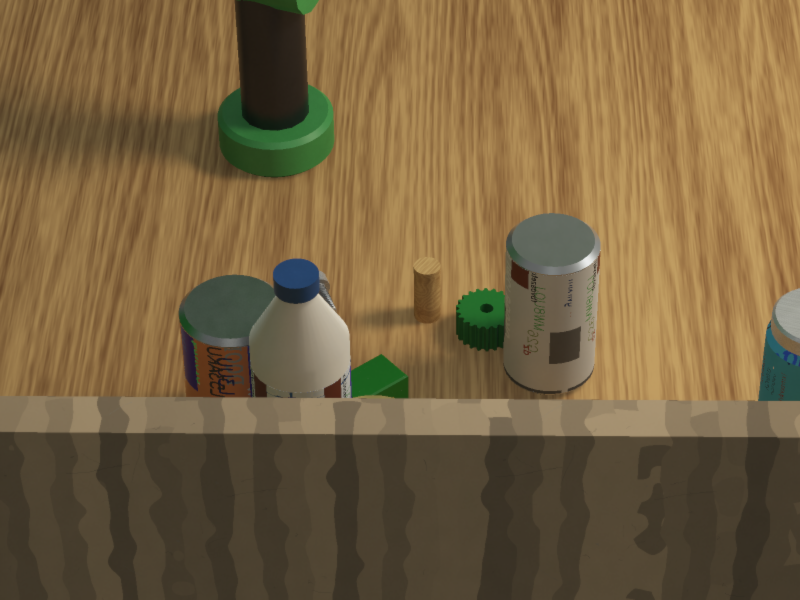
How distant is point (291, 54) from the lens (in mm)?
1947

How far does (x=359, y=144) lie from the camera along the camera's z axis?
79.97 inches

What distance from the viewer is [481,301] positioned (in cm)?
185.3

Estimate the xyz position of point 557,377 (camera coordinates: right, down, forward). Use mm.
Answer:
(112, 55, 1794)

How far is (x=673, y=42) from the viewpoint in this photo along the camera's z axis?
2.131m

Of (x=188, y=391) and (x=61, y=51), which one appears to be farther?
(x=61, y=51)

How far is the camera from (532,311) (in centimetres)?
175.6

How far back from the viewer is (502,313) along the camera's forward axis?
1843mm

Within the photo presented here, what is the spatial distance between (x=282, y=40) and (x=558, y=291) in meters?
0.340

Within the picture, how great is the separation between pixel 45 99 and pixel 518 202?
0.411 metres

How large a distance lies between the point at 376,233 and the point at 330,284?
69 mm

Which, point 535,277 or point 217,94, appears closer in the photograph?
point 535,277

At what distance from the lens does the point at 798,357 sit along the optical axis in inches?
65.71

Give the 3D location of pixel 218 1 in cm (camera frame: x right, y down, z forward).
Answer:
(-15.8, -25.9, 218.4)

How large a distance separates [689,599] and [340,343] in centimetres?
65.9

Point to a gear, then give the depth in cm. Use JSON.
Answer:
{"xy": [481, 319], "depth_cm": 183.8}

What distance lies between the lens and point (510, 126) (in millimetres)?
2047

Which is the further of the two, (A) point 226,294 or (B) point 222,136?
(B) point 222,136
